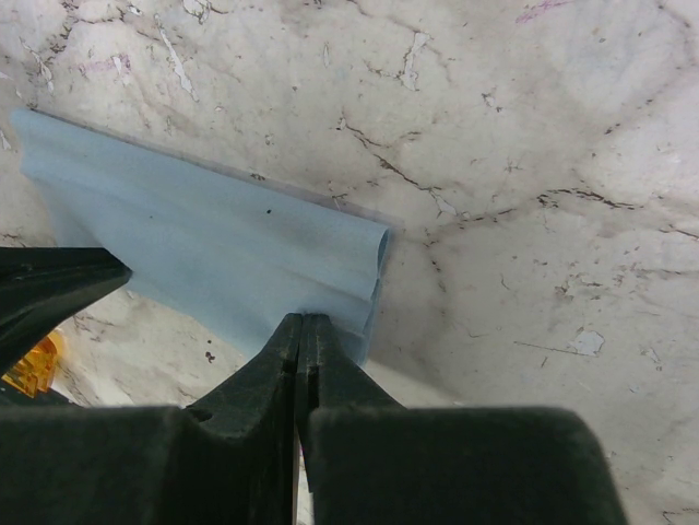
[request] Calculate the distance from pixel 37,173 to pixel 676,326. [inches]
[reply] 8.0 inches.
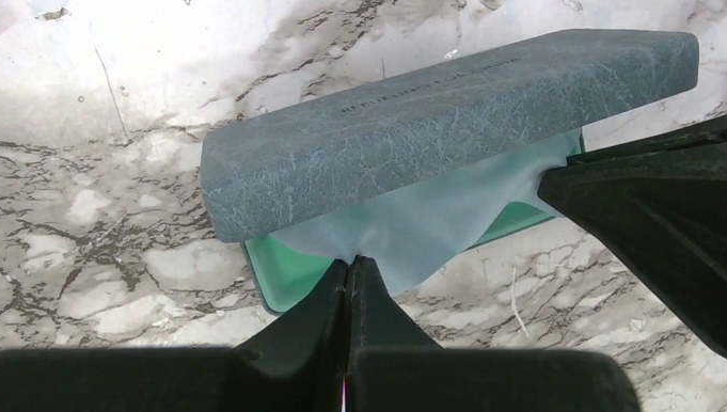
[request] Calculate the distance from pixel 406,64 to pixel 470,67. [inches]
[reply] 1.8 inches.
